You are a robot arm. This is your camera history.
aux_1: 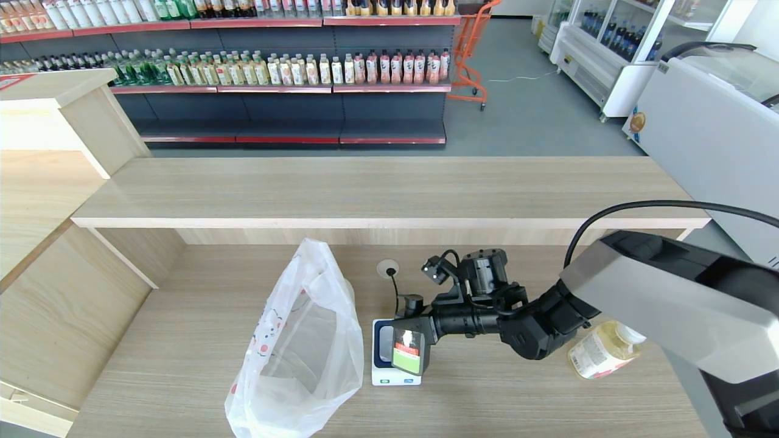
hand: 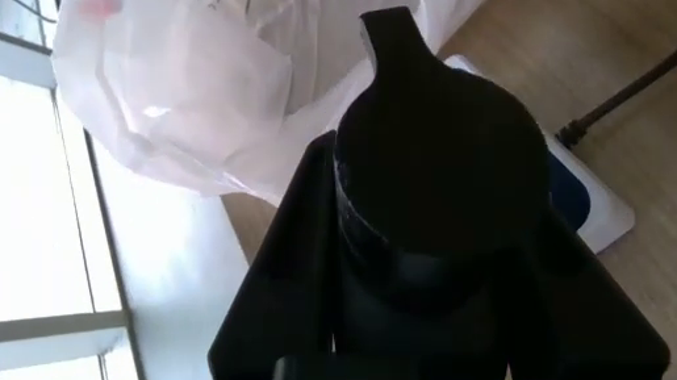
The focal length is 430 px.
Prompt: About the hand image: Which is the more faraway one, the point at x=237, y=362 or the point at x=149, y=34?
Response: The point at x=149, y=34

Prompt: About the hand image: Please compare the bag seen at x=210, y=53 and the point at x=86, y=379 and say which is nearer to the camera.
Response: The bag seen at x=210, y=53

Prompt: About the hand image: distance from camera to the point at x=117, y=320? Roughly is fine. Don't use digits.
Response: One hundred eighty-eight centimetres

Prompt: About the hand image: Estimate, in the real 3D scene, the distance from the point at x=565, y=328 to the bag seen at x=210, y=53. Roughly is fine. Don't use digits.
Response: Thirty-one centimetres

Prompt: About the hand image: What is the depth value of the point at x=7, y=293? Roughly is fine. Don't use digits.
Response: One hundred seventy-six centimetres

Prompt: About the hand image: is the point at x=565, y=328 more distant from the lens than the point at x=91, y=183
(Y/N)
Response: N

